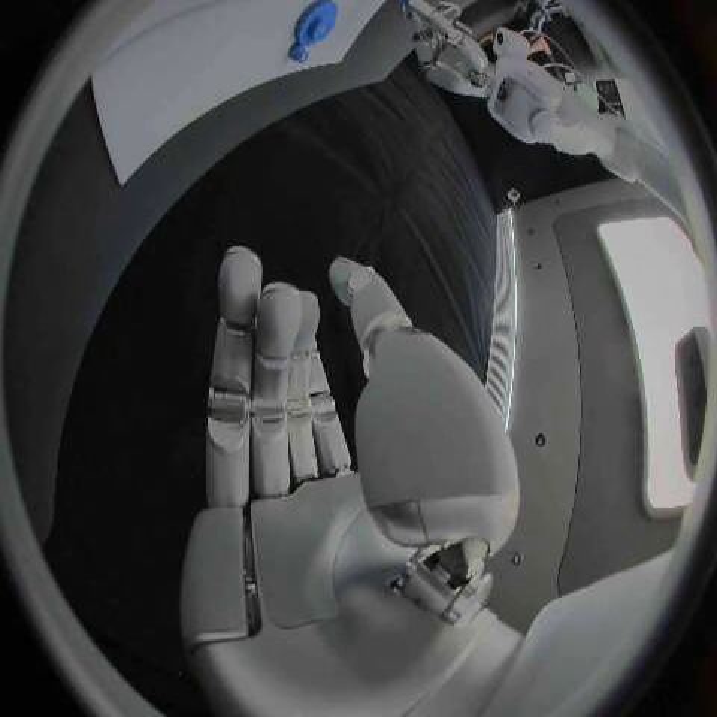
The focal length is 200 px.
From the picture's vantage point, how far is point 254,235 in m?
0.466

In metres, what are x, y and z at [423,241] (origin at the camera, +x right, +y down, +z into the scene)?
(0.366, -0.484, 0.940)

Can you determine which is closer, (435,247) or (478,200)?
(435,247)

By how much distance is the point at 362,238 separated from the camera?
2.347 ft

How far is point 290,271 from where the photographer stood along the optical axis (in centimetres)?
54.3

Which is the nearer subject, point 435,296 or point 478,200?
point 435,296

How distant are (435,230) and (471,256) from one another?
48.5 cm

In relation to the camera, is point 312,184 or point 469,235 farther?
point 469,235

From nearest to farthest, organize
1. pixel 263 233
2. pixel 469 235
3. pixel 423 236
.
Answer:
1. pixel 263 233
2. pixel 423 236
3. pixel 469 235

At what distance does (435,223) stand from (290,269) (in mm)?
926

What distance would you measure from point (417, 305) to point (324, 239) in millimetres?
486

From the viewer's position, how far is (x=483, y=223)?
5.070 ft

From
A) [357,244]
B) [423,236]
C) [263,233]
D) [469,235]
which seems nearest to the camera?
[263,233]

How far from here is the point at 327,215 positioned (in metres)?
0.625

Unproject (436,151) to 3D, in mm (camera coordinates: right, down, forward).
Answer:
(645, -1266, 1154)

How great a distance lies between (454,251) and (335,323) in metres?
0.985

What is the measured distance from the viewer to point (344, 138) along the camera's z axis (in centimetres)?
67.5

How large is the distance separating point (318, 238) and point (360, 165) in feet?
1.340

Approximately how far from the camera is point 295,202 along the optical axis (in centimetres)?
55.1

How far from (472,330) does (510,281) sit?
86.5 cm

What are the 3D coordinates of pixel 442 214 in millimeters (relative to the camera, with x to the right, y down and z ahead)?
(576, -734, 1088)

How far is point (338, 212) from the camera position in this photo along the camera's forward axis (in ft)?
2.142

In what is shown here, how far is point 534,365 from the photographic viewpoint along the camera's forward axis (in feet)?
3.582
